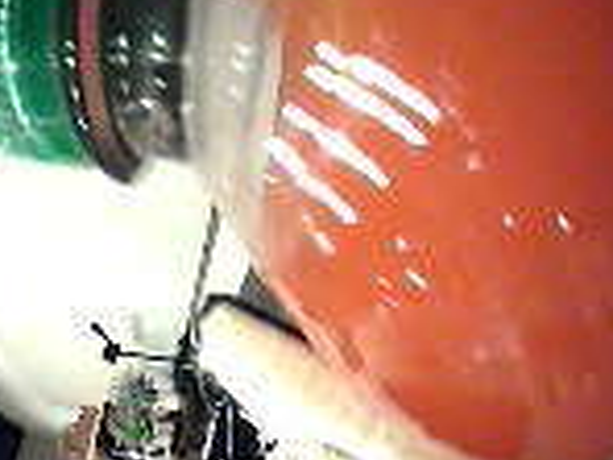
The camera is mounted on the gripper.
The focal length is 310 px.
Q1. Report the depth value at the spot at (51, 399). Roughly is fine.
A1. 2.0 metres

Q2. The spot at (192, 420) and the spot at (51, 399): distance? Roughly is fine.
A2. 2.0 metres

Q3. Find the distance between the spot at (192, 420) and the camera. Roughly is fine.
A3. 1.4 metres

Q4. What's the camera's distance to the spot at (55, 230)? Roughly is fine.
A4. 0.8 metres

